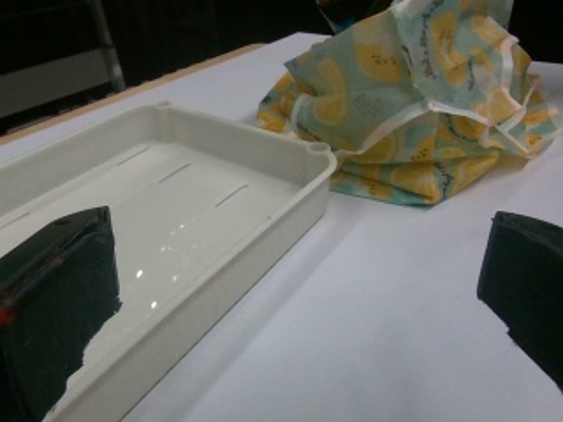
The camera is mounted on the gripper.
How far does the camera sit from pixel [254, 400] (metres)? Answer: ~0.167 m
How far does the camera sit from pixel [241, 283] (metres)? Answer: ~0.203 m
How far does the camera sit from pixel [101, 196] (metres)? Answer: ~0.295 m
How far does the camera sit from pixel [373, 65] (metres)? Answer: ~0.259 m
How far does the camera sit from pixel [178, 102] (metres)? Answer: ~0.452 m
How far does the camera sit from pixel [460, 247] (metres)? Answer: ~0.240 m
